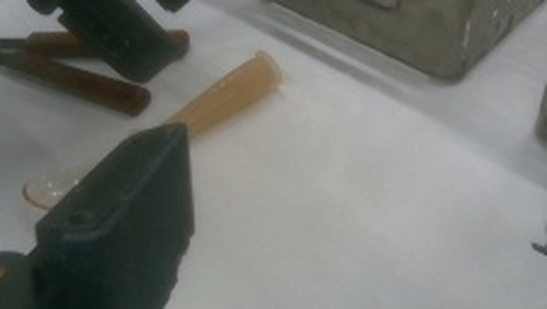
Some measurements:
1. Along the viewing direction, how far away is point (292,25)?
315 millimetres
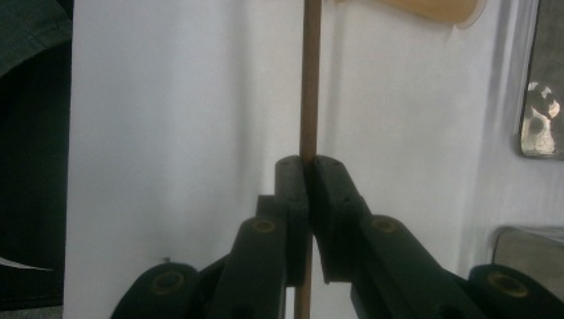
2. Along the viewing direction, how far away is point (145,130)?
137 millimetres
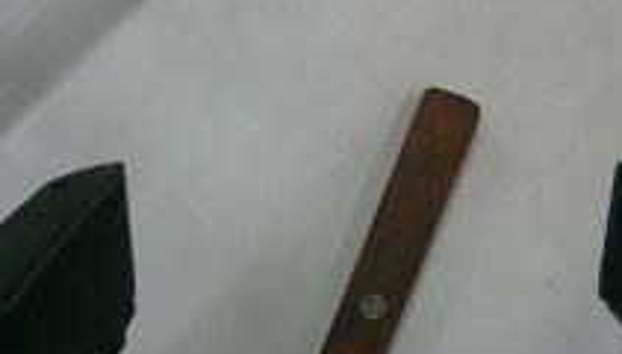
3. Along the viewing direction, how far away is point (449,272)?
163 millimetres
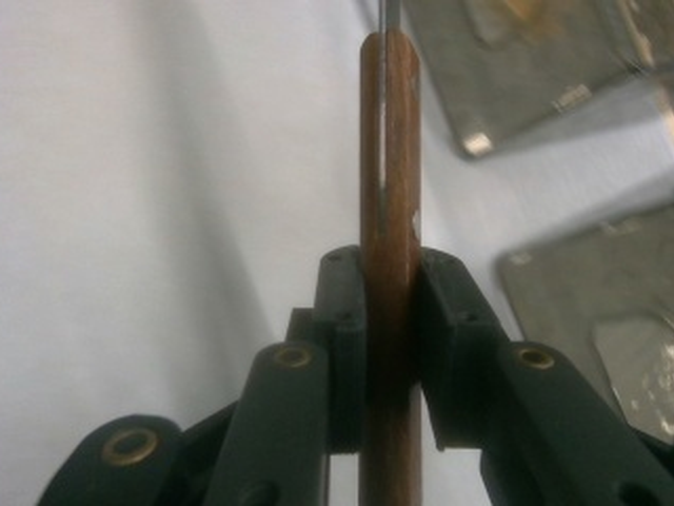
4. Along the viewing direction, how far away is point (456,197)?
200 millimetres
